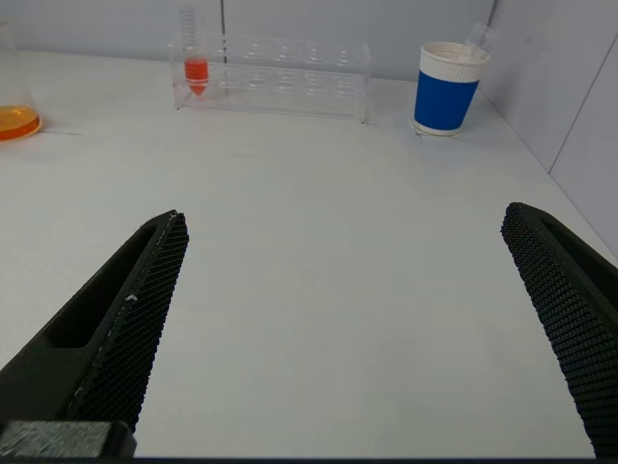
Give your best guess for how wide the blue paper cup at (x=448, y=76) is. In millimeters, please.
64 mm
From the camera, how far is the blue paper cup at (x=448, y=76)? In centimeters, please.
45.7 cm
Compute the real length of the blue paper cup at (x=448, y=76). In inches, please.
4.3 in
